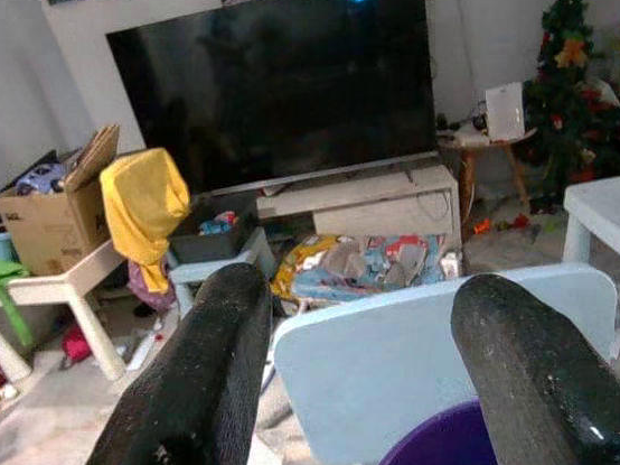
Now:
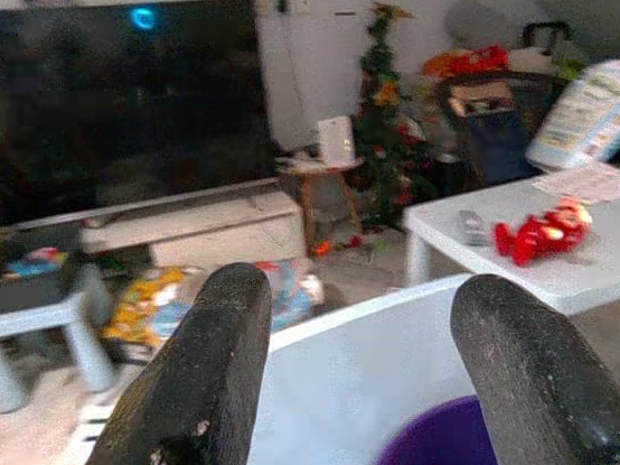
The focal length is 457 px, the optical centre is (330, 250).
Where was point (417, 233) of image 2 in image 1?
[575, 215]
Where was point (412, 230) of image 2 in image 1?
[569, 211]
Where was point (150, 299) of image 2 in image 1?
[303, 263]
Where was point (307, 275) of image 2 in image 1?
[446, 253]
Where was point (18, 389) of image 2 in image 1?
hidden
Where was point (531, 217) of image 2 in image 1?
out of view
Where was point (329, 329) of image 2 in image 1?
[398, 305]
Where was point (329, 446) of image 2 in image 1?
[397, 418]
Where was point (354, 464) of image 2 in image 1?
hidden
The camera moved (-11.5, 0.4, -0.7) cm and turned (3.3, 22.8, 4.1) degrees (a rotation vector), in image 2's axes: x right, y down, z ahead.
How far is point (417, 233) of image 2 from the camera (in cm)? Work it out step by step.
Match in image 1: (575, 215)
Lens distortion: small
With the camera's turn undone = (575, 215) rotated by (-3.3, -22.8, -4.1) degrees = (371, 235)
Shift in x = 371 - 417 = -46 px
Pixels from centre = 371 - 330 = 41 px
Depth = (focal length * move right - pixels from centre * move ahead) / shift = (457 * (-11.5) - 41 * (-0.7)) / (-46) = (-5255.5 - (-28.7)) / (-46) = -5226.8 / (-46) = 113.6 cm
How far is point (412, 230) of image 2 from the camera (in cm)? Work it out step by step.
Match in image 1: (569, 211)
Lens distortion: small
With the camera's turn undone = (569, 211) rotated by (-3.3, -22.8, -4.1) degrees = (366, 232)
Shift in x = 366 - 412 = -46 px
Pixels from centre = 366 - 330 = 36 px
Depth = (focal length * move right - pixels from centre * move ahead) / shift = (457 * (-11.5) - 36 * (-0.7)) / (-46) = (-5255.5 - (-25.2)) / (-46) = -5230.3 / (-46) = 113.7 cm
